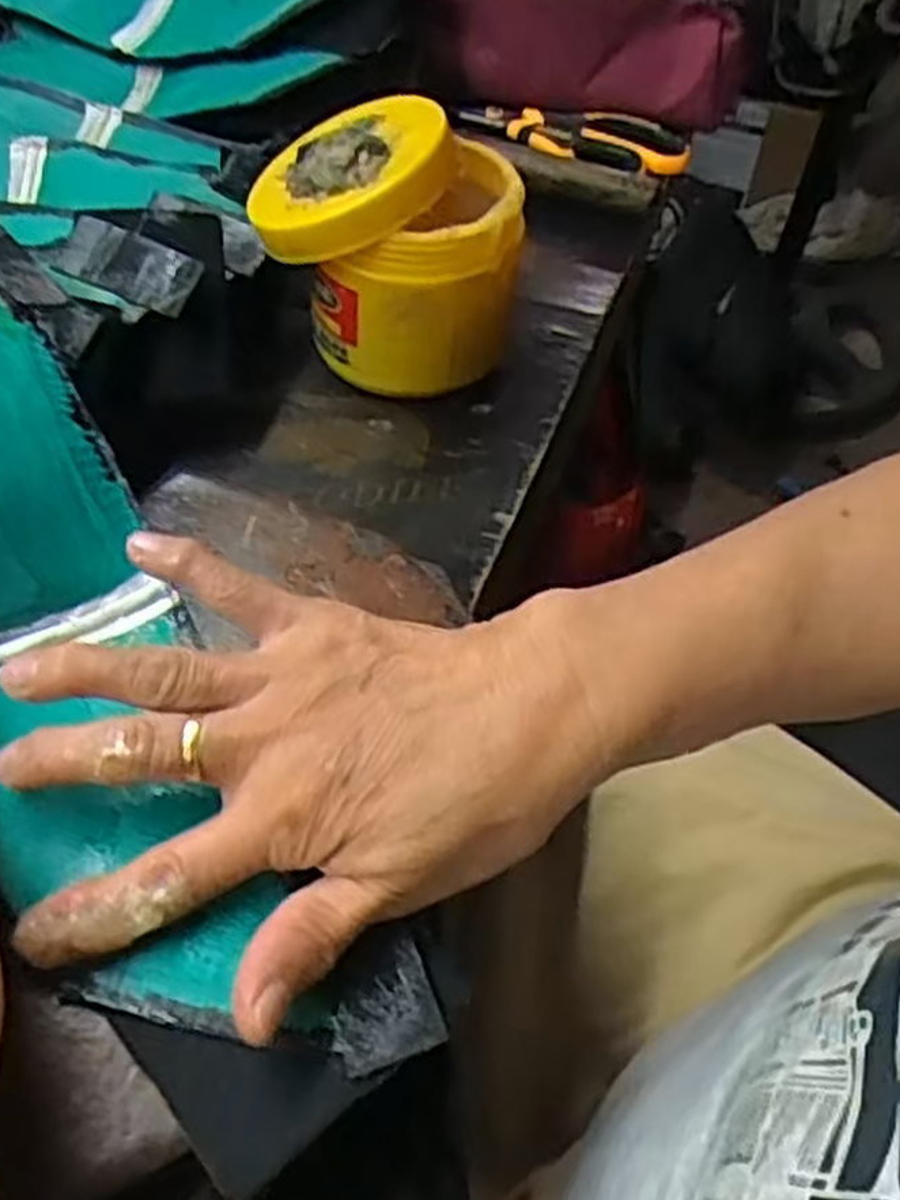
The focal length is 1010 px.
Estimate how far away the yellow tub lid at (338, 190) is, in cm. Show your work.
Endpoints: (252, 228), (452, 130)
Physical size ≈ 9.5 cm
Size in the image = √((452 − 252)² + (228 − 130)²) = 223 px
Distance = focal length × physical size / size in the image = 1010 × 9.5 / 223 = 43.0 cm
